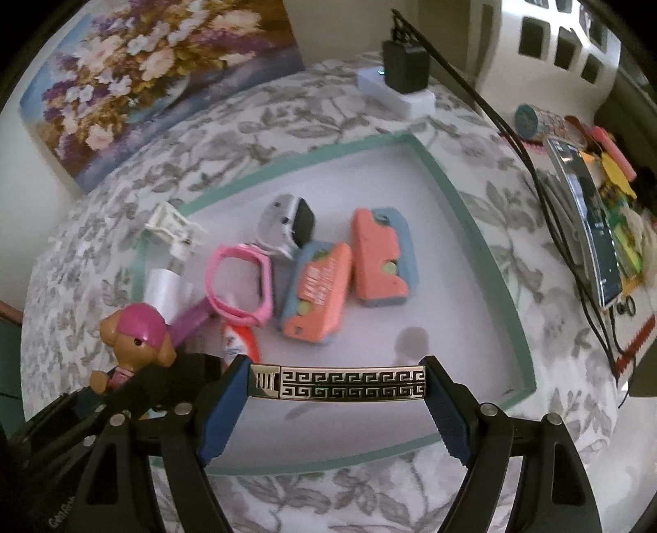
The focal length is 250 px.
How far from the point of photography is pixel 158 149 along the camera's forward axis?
0.330 meters

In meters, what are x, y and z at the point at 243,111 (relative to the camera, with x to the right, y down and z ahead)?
(-0.140, -0.279, 0.307)

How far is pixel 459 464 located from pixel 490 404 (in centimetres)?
10.5

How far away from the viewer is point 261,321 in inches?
6.23

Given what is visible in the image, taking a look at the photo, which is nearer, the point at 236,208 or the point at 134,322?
the point at 134,322

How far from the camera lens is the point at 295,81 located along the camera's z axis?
1.050 ft

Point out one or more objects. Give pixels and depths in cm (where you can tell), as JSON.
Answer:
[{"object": "grey watch", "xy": [289, 223], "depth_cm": 17.0}, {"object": "pink watch", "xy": [240, 288], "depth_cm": 20.0}, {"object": "phone among clutter", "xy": [587, 212]}]

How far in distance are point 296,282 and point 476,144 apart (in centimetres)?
25.4

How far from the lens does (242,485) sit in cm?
14.6

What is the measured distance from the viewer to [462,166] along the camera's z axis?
8.32 inches

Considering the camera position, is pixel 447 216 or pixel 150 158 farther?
pixel 150 158

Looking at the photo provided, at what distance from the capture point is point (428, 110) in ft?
0.786

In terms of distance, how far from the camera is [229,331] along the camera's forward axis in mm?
165

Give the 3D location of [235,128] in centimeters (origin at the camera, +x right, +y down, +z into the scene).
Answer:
(-13.9, -23.0, 29.0)

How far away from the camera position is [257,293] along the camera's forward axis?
0.195 meters

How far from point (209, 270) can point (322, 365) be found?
10.5 centimetres

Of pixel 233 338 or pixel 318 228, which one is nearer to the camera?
pixel 233 338

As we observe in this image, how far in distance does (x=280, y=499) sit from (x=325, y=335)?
0.136 m
